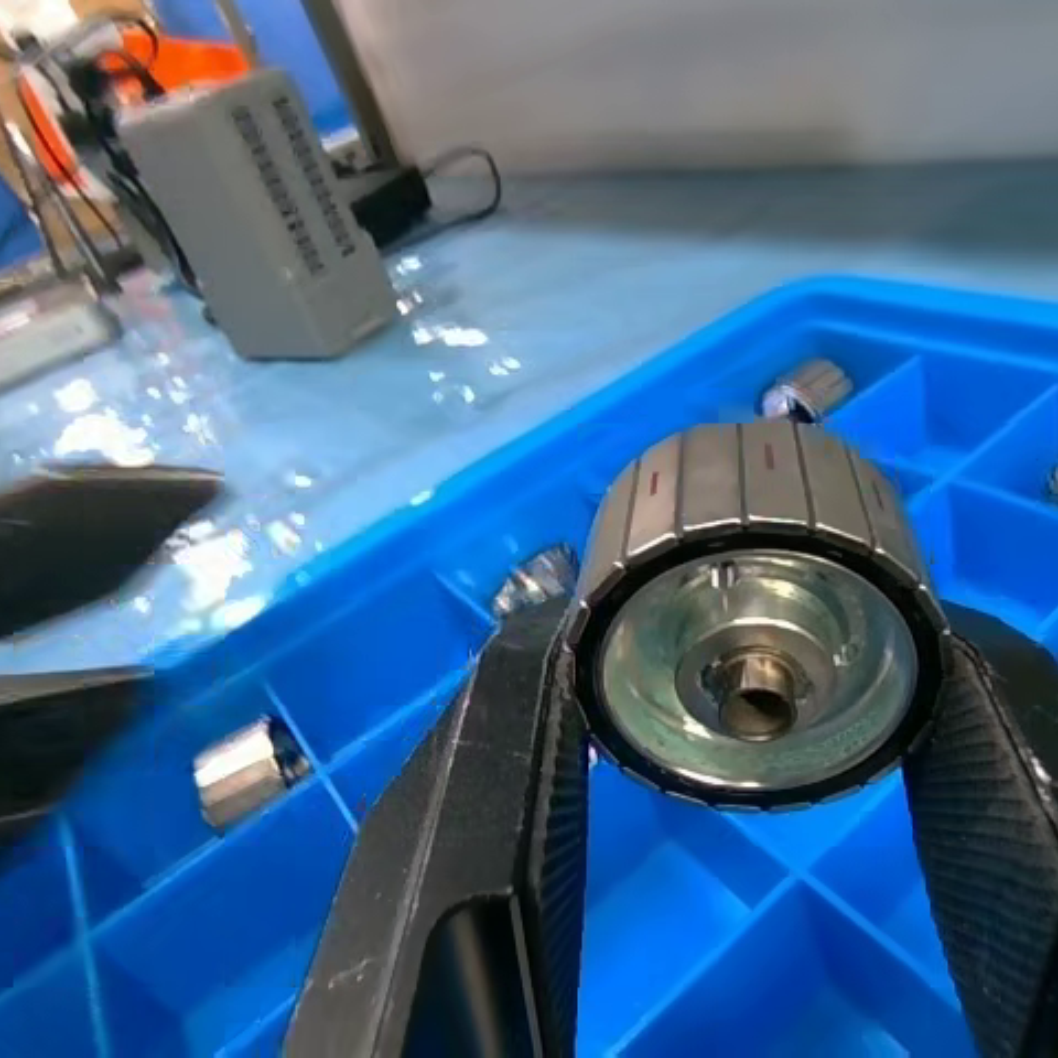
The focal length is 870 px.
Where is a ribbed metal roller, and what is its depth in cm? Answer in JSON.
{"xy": [759, 627], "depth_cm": 7.9}
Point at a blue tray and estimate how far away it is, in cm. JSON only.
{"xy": [131, 935], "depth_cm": 18.2}
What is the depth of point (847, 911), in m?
0.141
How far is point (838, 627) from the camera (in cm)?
7.9
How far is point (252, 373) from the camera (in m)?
0.638
